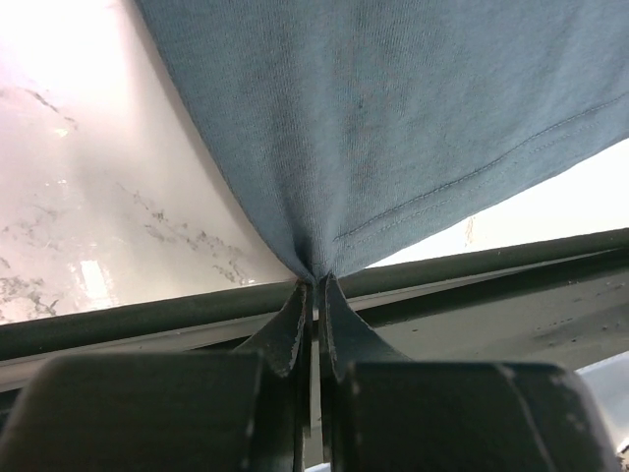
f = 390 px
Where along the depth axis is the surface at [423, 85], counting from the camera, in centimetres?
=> about 12.1cm
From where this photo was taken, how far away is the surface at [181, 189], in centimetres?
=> about 10.8cm
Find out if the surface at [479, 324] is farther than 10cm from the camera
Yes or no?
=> yes
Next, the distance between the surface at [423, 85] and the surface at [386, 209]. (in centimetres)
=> about 4.6cm
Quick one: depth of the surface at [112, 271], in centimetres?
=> about 11.5cm
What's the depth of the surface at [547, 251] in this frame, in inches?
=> about 8.4in
